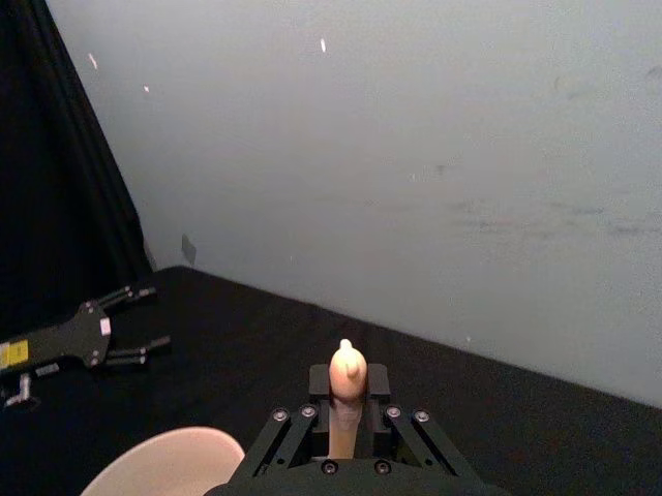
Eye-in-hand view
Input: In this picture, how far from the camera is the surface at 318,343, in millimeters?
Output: Roughly 542 mm.
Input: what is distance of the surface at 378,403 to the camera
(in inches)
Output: Roughly 5.6 in.
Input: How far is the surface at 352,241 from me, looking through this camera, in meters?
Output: Roughly 0.540 m.
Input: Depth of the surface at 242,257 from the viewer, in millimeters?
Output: Roughly 737 mm.
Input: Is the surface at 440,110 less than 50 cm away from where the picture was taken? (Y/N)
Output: Y.
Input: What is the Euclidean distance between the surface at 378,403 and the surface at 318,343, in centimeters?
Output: Roughly 40.8 cm.
